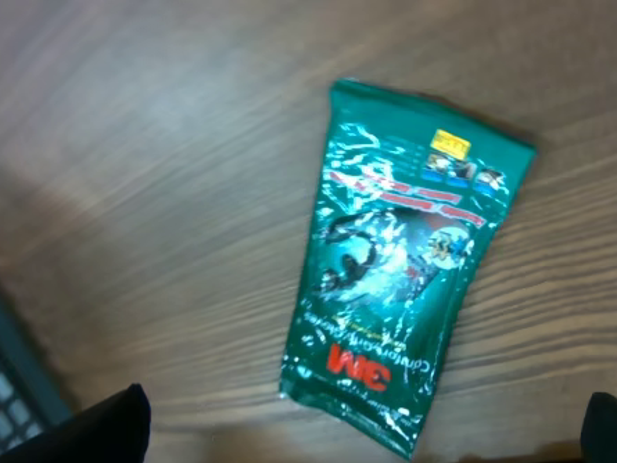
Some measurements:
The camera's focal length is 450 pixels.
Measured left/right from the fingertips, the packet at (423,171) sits 3.7 centimeters to the right.
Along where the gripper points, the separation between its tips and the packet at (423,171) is 22.0 centimeters.
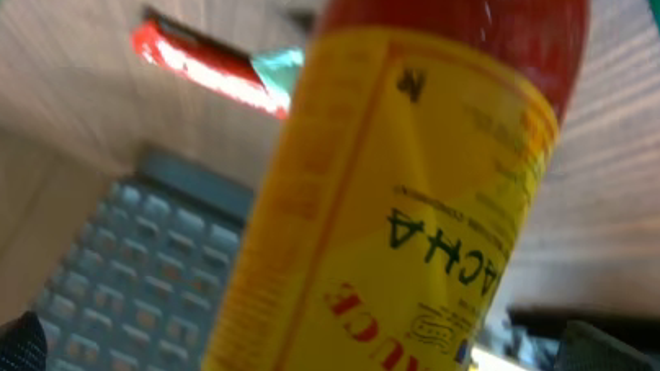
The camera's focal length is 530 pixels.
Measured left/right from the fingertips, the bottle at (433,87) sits 2.4 centimeters to the right.
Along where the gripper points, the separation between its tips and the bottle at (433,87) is 2.0 centimeters.
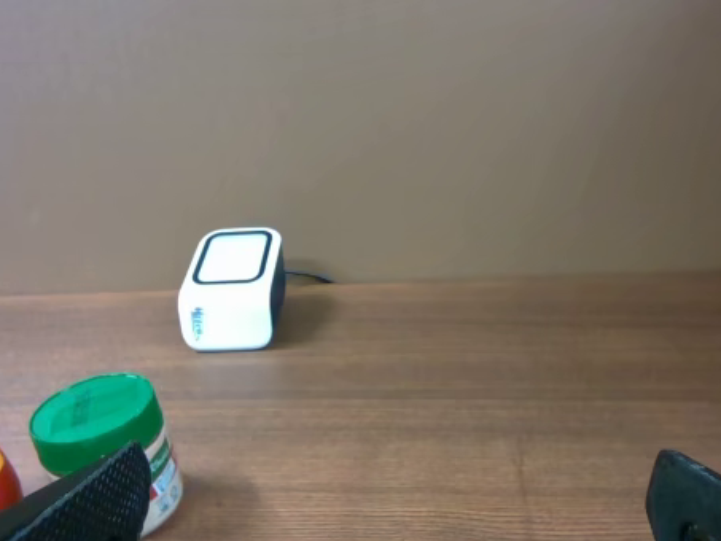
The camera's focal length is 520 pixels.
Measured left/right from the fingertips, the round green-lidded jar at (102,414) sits 16.8 centimeters to the left.
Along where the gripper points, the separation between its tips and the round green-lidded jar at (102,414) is 15.9 centimeters.
